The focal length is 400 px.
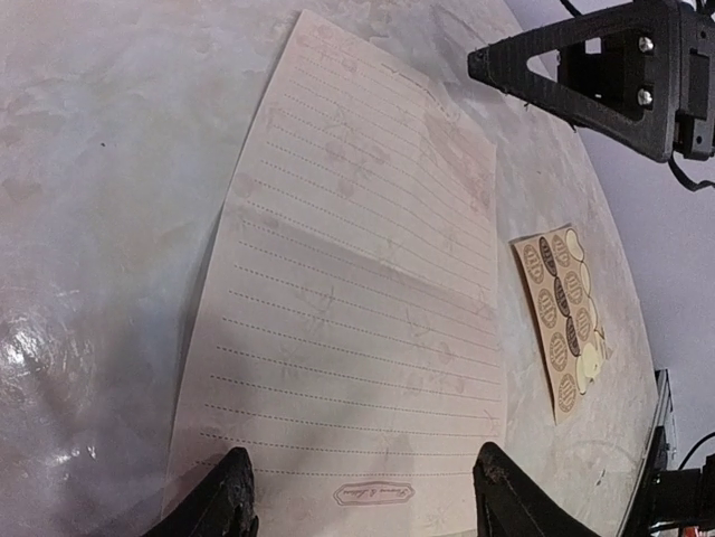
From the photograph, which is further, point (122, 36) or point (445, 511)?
point (445, 511)

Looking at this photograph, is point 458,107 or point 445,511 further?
point 458,107

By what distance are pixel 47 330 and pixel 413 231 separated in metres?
0.139

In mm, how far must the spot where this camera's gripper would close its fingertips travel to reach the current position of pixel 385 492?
43

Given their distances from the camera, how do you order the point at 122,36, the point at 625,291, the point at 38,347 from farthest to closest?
the point at 625,291
the point at 122,36
the point at 38,347

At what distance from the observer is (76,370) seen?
0.079 meters

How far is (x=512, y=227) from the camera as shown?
222 millimetres

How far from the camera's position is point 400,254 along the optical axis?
0.158 m

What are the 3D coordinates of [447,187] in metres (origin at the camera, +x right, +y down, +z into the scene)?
(0.044, -0.040, 0.190)

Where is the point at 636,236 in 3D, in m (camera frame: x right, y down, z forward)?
(0.364, -0.043, 0.430)

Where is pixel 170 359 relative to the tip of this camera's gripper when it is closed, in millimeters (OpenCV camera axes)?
(-52, -27, 2)

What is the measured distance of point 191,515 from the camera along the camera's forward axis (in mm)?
61

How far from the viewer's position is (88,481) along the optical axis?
0.073 meters

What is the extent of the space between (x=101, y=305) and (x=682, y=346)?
0.643 metres

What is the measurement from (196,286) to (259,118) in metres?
0.066

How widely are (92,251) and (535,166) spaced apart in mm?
284

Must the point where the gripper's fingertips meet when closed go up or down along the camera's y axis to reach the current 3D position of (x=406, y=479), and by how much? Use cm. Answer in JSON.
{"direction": "down", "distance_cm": 2.7}

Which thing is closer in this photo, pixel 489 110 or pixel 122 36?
pixel 122 36

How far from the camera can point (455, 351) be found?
0.539 feet

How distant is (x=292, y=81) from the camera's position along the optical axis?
0.146 m

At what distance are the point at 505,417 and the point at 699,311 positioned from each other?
1.494 ft

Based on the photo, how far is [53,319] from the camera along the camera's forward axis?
0.257ft

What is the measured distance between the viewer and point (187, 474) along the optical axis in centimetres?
8.9

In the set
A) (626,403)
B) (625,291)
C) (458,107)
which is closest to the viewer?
(458,107)

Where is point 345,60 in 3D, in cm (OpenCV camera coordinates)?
(-0.6, -9.8, 16.9)

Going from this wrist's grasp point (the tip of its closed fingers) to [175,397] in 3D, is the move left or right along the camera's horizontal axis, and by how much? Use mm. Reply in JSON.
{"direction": "left", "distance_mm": 50}
